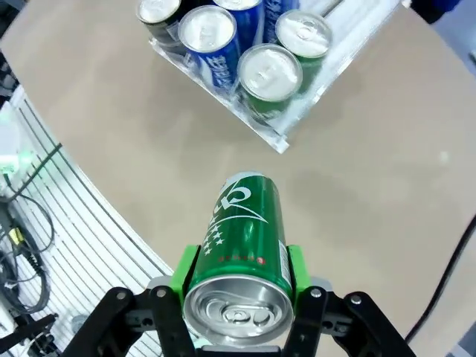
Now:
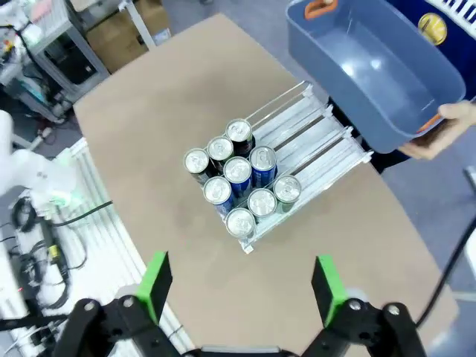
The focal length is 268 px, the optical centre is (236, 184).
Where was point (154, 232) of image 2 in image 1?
[120, 159]
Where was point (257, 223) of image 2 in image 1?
[286, 97]
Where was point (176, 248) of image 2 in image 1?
[159, 173]
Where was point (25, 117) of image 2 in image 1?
out of view
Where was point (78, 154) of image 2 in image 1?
[19, 103]
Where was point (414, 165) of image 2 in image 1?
hidden
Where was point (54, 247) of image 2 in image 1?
[15, 230]
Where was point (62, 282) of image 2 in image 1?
[35, 273]
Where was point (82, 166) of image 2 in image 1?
[27, 115]
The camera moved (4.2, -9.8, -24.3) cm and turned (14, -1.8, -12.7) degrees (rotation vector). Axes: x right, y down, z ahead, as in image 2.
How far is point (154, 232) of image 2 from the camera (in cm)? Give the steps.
Match in image 1: (120, 159)
Lens distortion: too large to triangulate
Estimated depth ~ 62.4 cm
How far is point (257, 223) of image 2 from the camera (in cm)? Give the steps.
Match in image 1: (286, 97)
Lens distortion: too large to triangulate
Estimated depth ~ 58.1 cm
